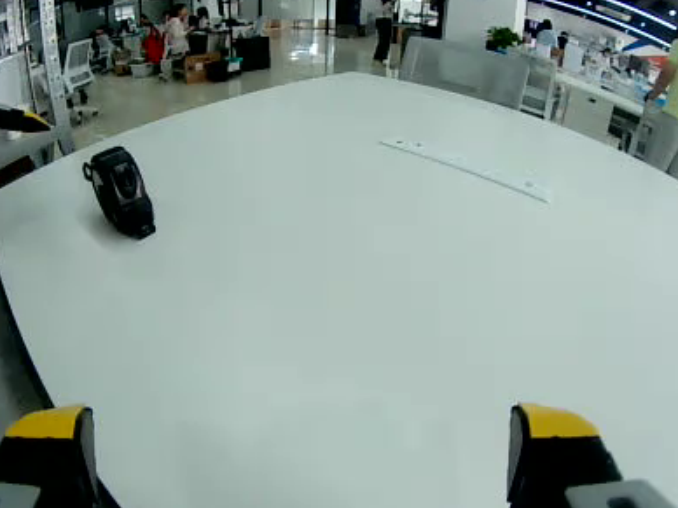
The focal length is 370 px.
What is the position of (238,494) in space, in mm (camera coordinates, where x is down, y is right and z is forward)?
(140, -54, 174)

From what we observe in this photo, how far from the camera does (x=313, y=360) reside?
0.852 feet

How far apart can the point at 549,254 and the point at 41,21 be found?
4.205 ft

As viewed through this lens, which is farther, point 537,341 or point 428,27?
point 428,27

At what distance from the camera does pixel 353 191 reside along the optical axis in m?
0.468

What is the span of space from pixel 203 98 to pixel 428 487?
3.963 metres

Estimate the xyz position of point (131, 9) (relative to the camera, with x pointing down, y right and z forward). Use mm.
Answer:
(-4114, -3391, 4472)

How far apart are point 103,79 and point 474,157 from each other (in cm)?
585.2

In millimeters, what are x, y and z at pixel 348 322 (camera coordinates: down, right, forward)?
(54, 8, 292)

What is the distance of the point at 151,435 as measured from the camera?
194 mm

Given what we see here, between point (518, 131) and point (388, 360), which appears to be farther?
point (518, 131)

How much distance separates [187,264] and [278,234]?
100 mm

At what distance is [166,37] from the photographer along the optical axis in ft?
12.689

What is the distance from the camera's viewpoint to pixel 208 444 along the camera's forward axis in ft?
0.648

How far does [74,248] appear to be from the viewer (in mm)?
334

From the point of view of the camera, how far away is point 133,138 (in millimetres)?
602

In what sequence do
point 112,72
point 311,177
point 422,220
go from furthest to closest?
point 112,72 > point 311,177 > point 422,220

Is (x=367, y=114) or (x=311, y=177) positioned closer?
(x=311, y=177)

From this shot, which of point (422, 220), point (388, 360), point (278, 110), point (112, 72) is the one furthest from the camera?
point (112, 72)

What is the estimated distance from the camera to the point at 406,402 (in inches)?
9.28

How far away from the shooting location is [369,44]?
5.188m

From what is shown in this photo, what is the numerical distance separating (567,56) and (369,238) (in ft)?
20.430

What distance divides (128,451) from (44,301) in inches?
7.42
